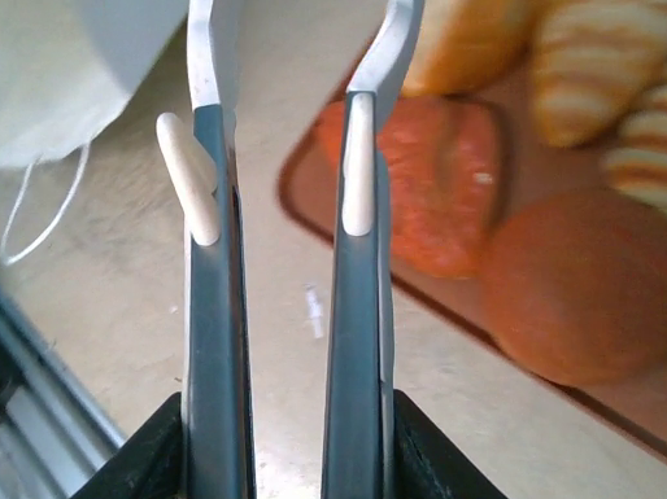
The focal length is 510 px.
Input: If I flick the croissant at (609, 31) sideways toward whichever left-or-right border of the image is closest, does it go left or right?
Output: right
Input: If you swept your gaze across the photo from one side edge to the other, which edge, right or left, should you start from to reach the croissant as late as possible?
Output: left
